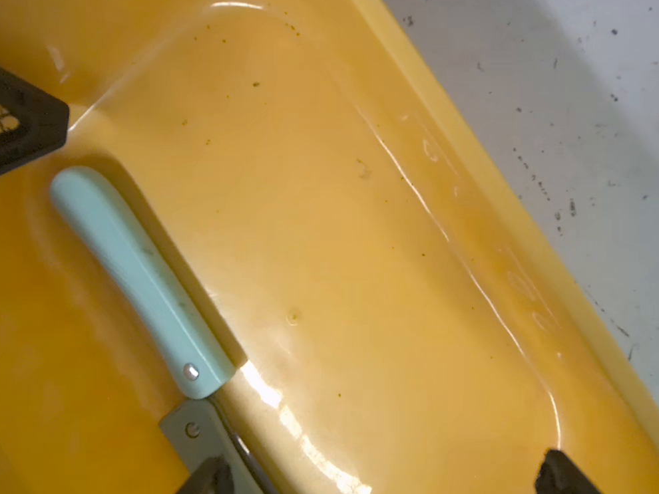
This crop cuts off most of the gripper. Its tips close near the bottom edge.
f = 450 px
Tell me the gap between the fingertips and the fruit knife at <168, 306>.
around 111 millimetres
